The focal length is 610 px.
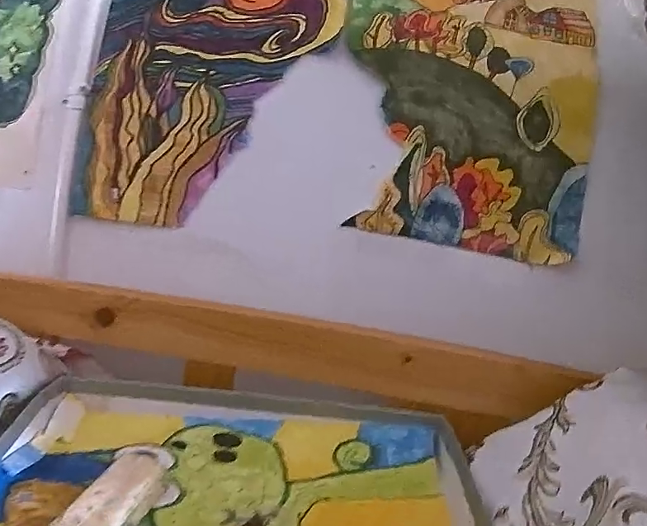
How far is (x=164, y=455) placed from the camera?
471mm

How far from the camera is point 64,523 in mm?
319

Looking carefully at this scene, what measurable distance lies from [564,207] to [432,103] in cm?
16.6

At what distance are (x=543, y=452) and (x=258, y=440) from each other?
236mm

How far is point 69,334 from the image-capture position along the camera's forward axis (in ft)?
1.838

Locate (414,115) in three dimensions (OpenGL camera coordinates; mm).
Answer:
(92, 149, -603)

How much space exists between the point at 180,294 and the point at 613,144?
1.570 ft

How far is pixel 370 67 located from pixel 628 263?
1.065ft

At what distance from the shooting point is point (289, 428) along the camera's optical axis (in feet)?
1.705

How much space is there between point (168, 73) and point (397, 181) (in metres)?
0.259

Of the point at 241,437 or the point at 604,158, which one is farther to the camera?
the point at 604,158

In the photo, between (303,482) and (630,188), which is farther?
(630,188)

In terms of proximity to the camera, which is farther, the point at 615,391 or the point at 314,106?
the point at 314,106

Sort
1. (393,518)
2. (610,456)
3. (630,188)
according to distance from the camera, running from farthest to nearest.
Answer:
(630,188)
(393,518)
(610,456)

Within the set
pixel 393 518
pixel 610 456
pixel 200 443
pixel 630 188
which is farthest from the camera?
pixel 630 188

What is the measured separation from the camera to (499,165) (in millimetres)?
599

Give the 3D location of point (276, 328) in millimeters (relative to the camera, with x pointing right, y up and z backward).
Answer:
(-42, -58, -550)

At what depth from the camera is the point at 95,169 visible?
622mm

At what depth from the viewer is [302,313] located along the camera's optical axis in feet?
2.017

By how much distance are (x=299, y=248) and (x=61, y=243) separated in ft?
0.843

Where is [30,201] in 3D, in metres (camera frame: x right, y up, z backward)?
(-0.317, 0.079, -0.629)

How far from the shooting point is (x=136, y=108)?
619mm

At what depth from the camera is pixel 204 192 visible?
0.620m
